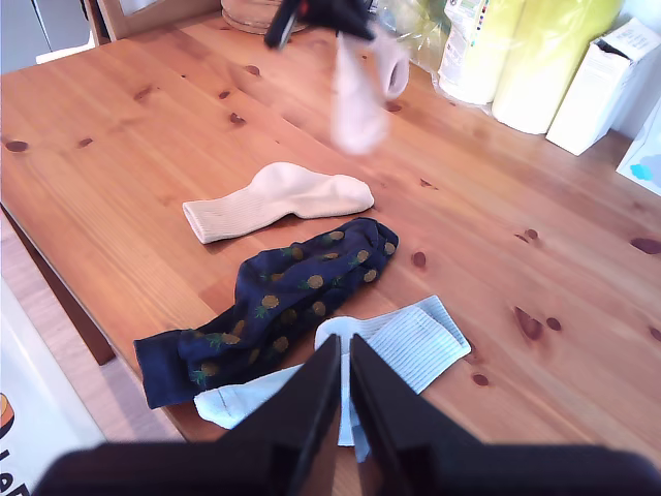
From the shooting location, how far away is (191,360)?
1.240 ft

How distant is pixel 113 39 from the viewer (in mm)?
845

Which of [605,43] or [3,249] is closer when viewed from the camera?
[605,43]

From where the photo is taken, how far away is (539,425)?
404 mm

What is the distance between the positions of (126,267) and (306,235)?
194 mm

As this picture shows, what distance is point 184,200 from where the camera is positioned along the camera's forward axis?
567 mm

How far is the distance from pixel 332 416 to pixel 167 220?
484 millimetres

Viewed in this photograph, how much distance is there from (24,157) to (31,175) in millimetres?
42

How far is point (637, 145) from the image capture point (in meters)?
0.618

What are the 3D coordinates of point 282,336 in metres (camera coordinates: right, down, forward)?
(-0.050, 0.078, 0.423)

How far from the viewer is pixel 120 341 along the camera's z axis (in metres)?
0.434

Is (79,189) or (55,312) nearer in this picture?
(79,189)

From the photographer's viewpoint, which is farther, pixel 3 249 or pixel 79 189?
pixel 3 249

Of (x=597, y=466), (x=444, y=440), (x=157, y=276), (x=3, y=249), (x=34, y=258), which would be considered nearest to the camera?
(x=597, y=466)

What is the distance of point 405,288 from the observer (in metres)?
0.495

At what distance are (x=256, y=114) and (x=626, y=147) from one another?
1.820 feet

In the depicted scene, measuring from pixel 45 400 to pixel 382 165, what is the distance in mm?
459

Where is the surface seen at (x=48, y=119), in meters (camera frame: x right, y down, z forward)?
(-0.408, -0.185, 0.662)

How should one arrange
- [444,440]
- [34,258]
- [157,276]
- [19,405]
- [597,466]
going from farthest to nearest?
[34,258] > [157,276] > [19,405] > [444,440] > [597,466]

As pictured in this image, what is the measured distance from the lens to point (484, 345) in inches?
17.86

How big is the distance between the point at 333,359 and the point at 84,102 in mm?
735

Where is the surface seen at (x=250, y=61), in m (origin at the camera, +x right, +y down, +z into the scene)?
(-0.151, -0.327, 0.813)

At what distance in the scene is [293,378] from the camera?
0.336ft
